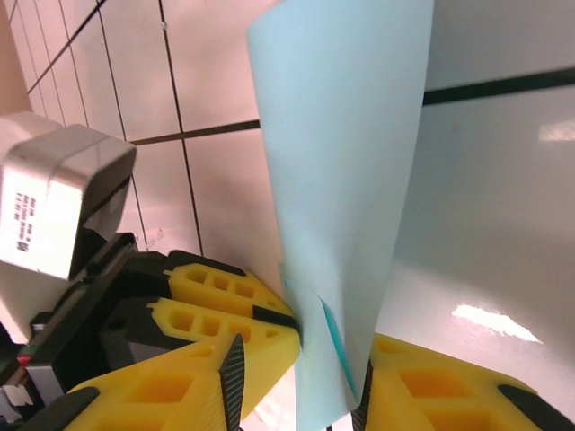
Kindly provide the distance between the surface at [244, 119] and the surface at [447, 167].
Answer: 9.4 centimeters
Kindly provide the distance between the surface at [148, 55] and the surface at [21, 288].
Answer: 15.0 centimeters
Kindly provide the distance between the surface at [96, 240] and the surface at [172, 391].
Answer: 10.2 centimeters
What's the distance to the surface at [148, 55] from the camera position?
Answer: 21.6 centimeters
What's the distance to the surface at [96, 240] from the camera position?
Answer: 15.1 centimeters
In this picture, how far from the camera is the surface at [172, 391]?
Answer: 7.1 centimeters
